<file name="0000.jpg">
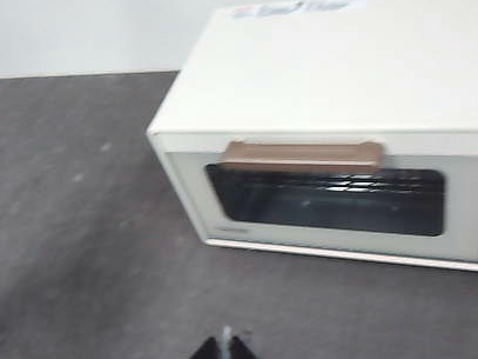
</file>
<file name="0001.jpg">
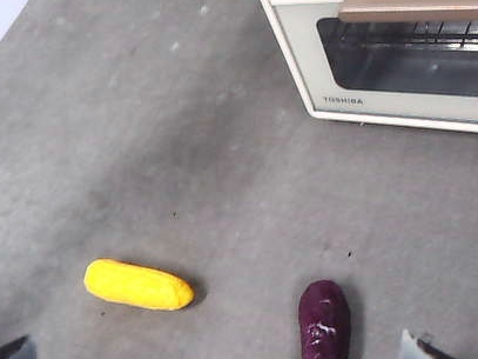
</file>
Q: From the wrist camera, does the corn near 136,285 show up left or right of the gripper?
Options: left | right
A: left
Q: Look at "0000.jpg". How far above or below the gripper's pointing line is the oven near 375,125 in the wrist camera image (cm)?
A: Up by 1.1 cm
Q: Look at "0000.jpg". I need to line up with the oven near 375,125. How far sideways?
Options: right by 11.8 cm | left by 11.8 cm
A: right by 11.8 cm
